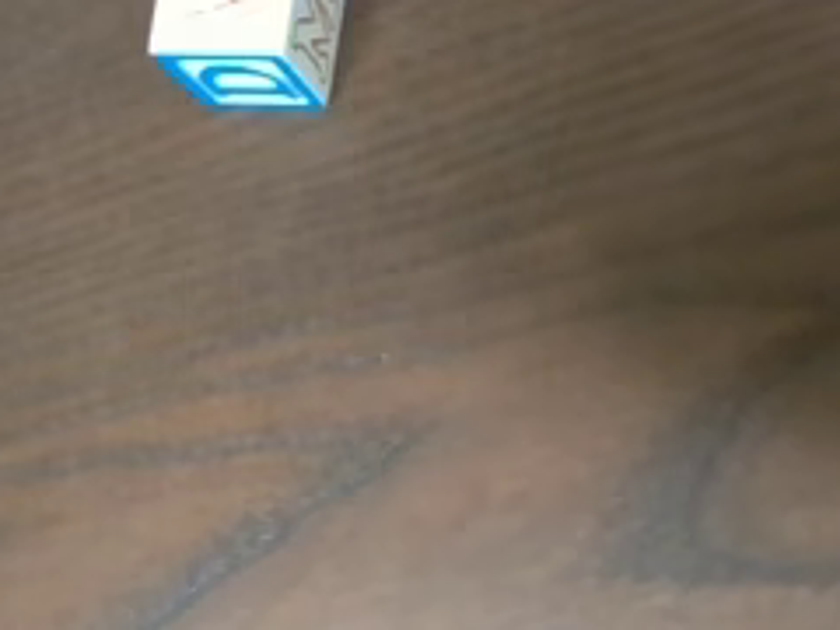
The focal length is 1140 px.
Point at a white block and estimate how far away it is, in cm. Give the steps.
Position in the image: (250, 15)
Endpoints: (157, 2), (342, 14)
Span in pixels = sqrt((342 - 157)**2 + (14 - 2)**2) = 185 px
Physical span ~ 3.9 cm
Distance = focal length * physical span / span in pixels = 1140 * 3.9 / 185 = 24.0 cm
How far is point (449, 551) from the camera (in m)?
0.23
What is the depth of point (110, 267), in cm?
26.0
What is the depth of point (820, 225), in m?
0.21
